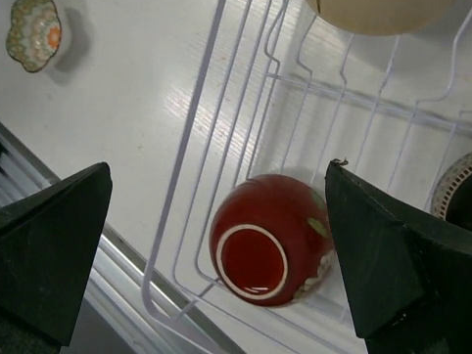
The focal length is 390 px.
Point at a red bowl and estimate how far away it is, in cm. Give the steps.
Location: (271, 242)
Opposite edges: (257, 176), (282, 304)
Size in the image = √((282 − 257)² + (304 − 176)²) = 130 px
Actual size ≈ 10.4 cm
Depth = focal length × actual size ÷ size in the image = 390 × 10.4 ÷ 130 = 31.2 cm
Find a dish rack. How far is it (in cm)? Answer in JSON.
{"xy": [297, 93], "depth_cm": 37.1}
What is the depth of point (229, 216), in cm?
31.0
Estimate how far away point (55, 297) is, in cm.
10.4
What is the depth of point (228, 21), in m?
0.40
